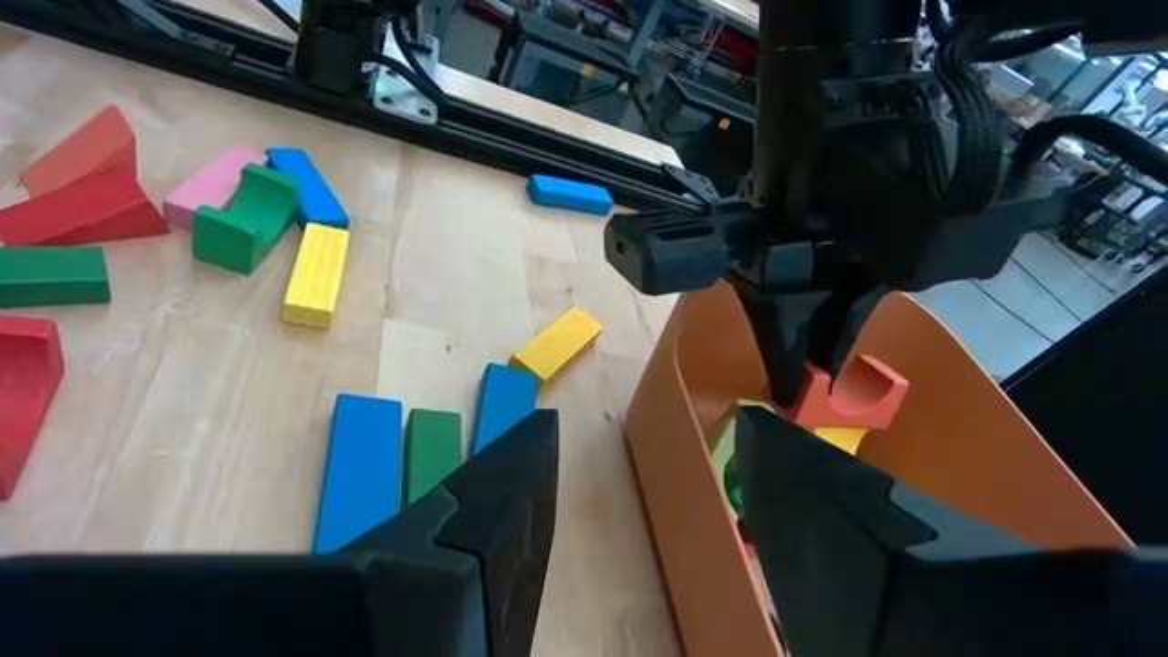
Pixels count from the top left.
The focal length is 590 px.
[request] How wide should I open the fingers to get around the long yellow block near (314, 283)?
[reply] Just about 0.9in.
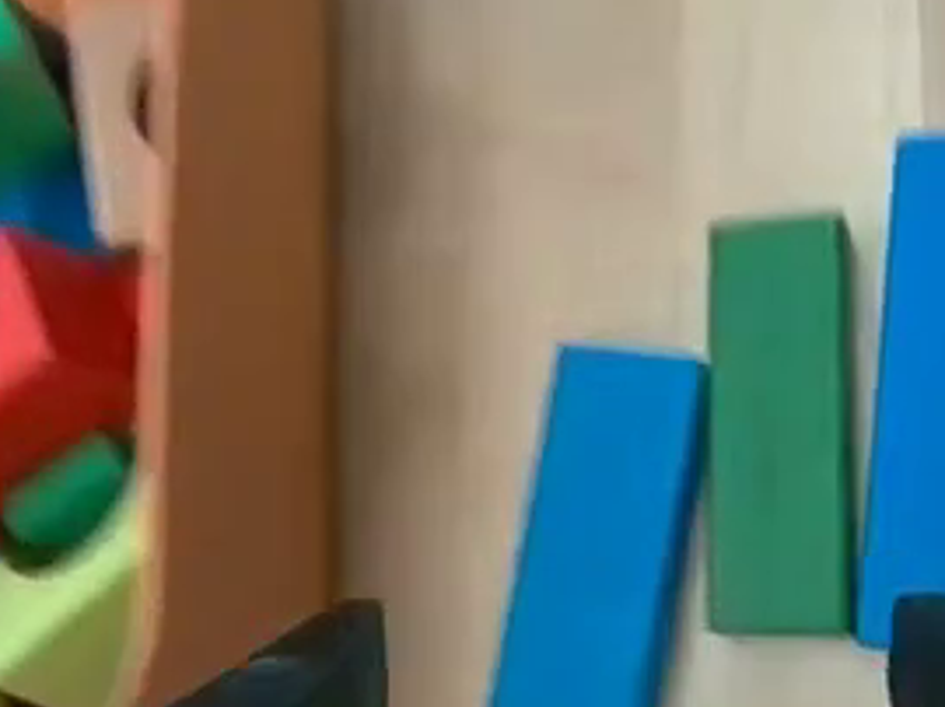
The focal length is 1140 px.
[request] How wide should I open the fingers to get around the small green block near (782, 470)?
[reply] Just about 0.9in.
